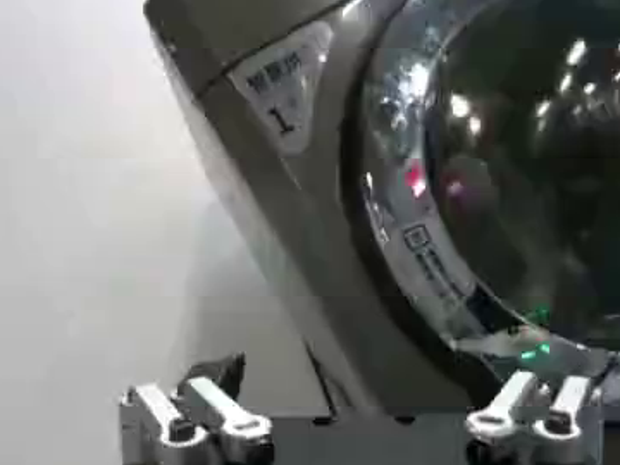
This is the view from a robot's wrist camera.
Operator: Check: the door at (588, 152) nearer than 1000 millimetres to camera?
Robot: Yes.
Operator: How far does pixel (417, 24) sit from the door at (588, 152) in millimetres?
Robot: 247
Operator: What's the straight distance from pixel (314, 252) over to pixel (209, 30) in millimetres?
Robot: 281
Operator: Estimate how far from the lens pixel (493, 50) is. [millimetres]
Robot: 659
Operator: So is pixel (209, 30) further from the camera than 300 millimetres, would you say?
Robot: Yes.
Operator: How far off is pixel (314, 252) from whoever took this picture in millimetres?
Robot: 620
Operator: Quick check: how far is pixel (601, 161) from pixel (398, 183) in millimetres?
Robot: 256
